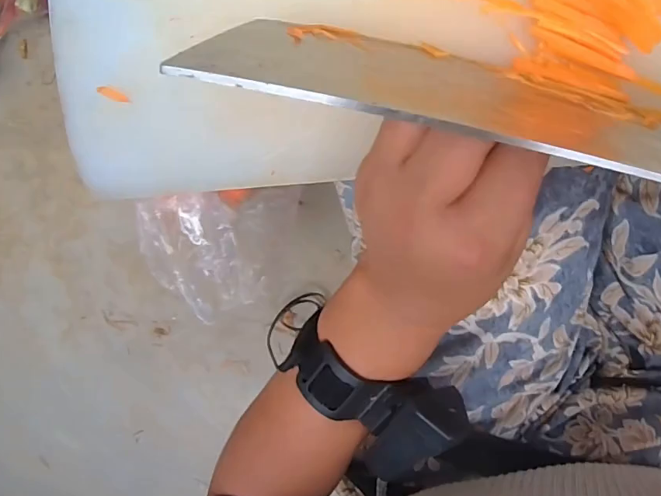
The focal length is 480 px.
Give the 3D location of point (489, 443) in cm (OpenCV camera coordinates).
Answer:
(10.1, 13.8, 30.0)

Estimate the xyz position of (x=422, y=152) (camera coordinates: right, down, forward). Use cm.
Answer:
(3.1, -3.3, 16.1)

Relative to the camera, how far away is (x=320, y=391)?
0.806 feet

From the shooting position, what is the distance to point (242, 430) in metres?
0.29

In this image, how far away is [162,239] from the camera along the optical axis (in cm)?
50.3

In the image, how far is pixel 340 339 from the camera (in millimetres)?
240

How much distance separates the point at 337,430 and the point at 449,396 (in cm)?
7.2

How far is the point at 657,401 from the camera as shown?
282 mm

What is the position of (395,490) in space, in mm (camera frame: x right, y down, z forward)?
(39, 199, 358)

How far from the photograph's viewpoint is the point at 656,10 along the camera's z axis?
15.3 cm

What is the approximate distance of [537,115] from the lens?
0.15 metres

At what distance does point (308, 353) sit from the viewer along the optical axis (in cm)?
24.9

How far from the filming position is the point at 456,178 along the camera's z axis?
0.516ft
